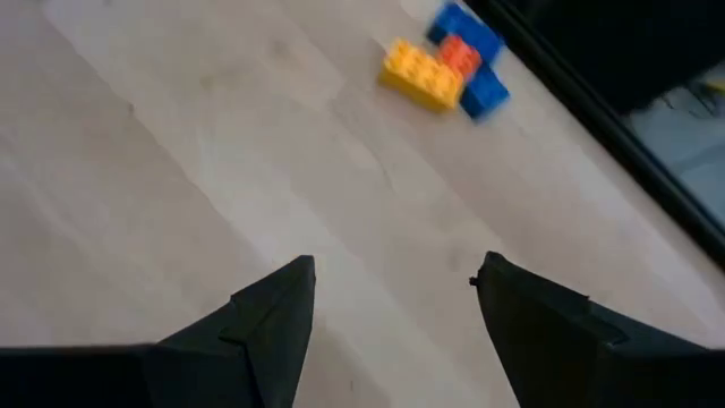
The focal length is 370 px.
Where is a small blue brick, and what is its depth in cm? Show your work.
Pixel: (484, 96)
Edges: (464, 109), (498, 79)
Apparent size = √((498 - 464)² + (109 - 79)²) = 45 px
Physical size ≈ 3.6 cm
Depth = focal length · physical size / apparent size = 370 · 3.6 / 45 = 29.6 cm
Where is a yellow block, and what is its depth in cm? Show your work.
Pixel: (414, 74)
Edges: (386, 58), (458, 97)
Apparent size = √((458 - 386)² + (97 - 58)²) = 82 px
Physical size ≈ 6.4 cm
Depth = focal length · physical size / apparent size = 370 · 6.4 / 82 = 28.9 cm
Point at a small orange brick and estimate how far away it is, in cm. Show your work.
Pixel: (459, 56)
Edges: (442, 42), (476, 69)
Apparent size = √((476 - 442)² + (69 - 42)²) = 43 px
Physical size ≈ 3.7 cm
Depth = focal length · physical size / apparent size = 370 · 3.7 / 43 = 31.8 cm
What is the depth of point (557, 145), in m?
0.331
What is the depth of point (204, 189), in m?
0.235
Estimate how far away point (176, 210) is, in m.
0.227
